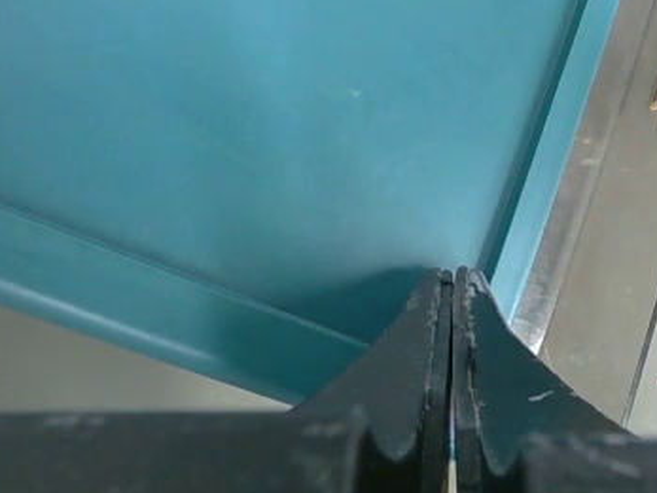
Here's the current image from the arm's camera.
(1) Estimate the distance that separates the surface at x=103, y=158 and the surface at x=466, y=14.
[A] 37 mm
[B] 80 mm
Solution: [B] 80 mm
(2) what depth is the surface at x=466, y=14 at
[A] 32 mm
[B] 344 mm
[C] 71 mm
[D] 157 mm
Solution: [D] 157 mm
(3) dist the surface at x=404, y=86 to the surface at x=379, y=107? Measure in mm.
Solution: 7 mm.
(4) From this vantage point, how far off is the surface at x=273, y=124?
[A] 72 mm
[B] 146 mm
[C] 298 mm
[D] 606 mm
Solution: [B] 146 mm
(5) Can you measure the surface at x=394, y=71 to the surface at x=273, y=124?
[A] 28 mm
[B] 82 mm
[C] 48 mm
[D] 140 mm
Solution: [A] 28 mm
